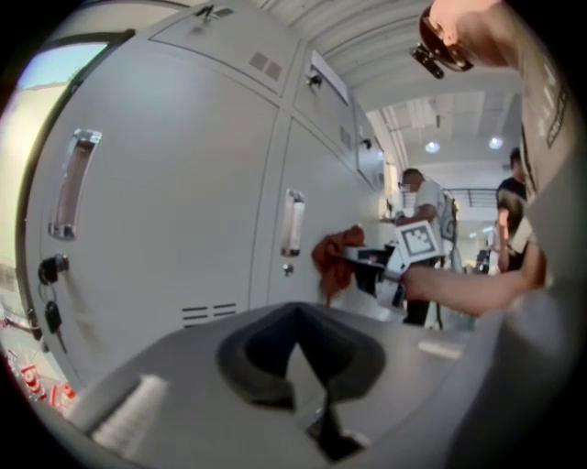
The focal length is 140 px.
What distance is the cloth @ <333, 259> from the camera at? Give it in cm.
Close to 27.7 centimetres.
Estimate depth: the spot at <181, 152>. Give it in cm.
The spot at <181, 152> sits about 11.0 centimetres away.
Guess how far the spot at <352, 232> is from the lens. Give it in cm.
27.3 centimetres, roughly.
